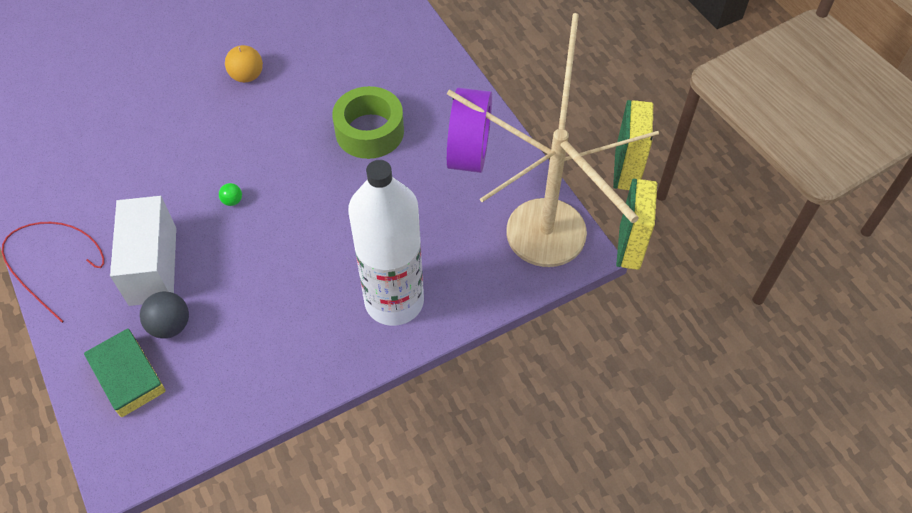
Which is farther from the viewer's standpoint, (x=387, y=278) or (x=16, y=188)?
(x=16, y=188)

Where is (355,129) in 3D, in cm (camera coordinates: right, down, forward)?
(-16.0, -20.4, 144.6)

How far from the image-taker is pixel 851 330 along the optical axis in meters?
2.22

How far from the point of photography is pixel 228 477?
79.65 inches

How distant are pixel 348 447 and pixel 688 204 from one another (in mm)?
1103

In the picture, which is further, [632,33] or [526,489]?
[632,33]

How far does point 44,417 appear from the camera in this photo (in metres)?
2.10

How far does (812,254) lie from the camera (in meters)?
2.34

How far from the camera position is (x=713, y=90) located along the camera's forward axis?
2.02 meters

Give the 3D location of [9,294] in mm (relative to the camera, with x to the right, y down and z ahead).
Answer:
(-1124, 96, 2275)

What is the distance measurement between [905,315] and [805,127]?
0.62 m

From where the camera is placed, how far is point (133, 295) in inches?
51.37

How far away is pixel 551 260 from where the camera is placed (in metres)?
1.35

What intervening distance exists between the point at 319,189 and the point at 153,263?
0.968ft

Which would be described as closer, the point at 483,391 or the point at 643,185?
the point at 643,185

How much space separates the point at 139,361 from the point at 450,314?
440mm

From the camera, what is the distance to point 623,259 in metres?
1.18
